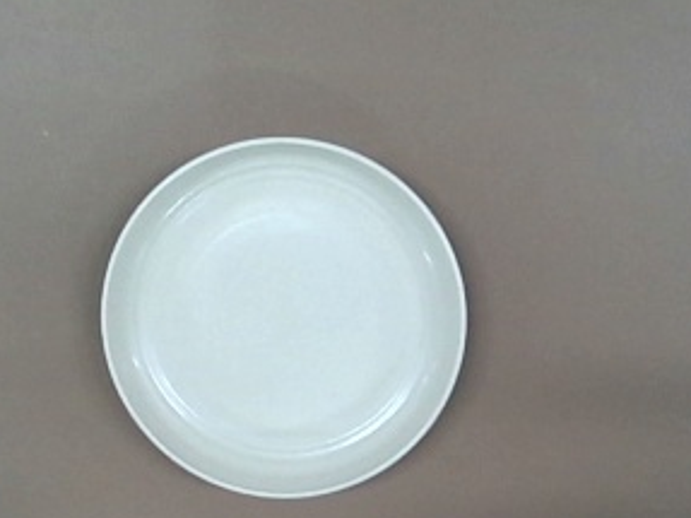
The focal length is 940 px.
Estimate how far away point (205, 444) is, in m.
0.54
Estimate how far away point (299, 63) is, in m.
0.50
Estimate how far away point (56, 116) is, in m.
0.50
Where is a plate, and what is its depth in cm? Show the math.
Pixel: (282, 283)
Opposite edges: (102, 318), (465, 318)
Apparent size = 465 - 102 = 363 px
True size ≈ 19.8 cm
Depth = focal length · true size / apparent size = 940 · 19.8 / 363 = 51.3 cm
